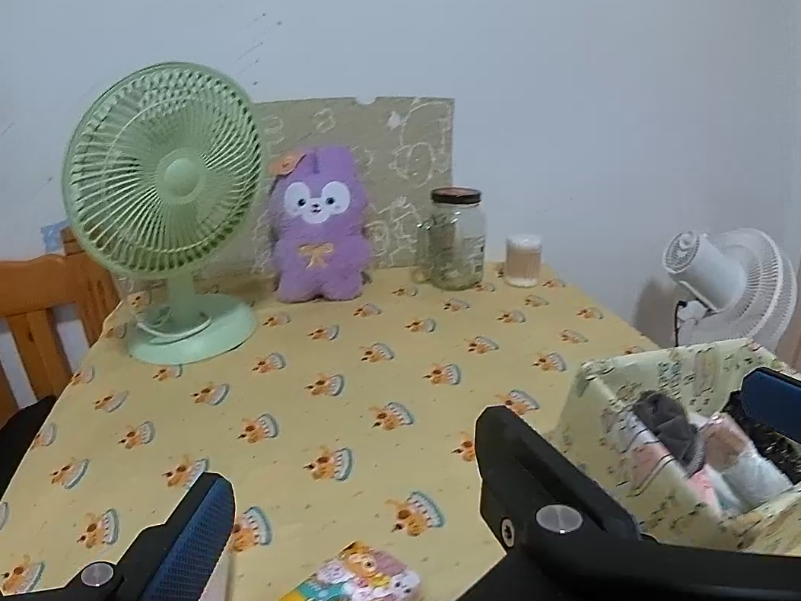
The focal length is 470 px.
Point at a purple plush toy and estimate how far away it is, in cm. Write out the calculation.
Position in the image: (319, 236)
Endpoints: (273, 227), (365, 221)
Span in the image = √((365 − 273)² + (227 − 221)²) = 92 px
True span ≈ 12.8 cm
Depth = focal length × true span / span in the image = 470 × 12.8 / 92 = 65.4 cm
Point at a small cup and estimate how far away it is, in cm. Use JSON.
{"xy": [524, 260], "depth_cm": 67.3}
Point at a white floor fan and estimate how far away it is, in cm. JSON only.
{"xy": [733, 285], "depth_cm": 68.9}
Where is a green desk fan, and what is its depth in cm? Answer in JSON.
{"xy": [166, 201], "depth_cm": 37.7}
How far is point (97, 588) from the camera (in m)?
0.064
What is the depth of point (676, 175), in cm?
78.1
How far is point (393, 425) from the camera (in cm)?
39.9
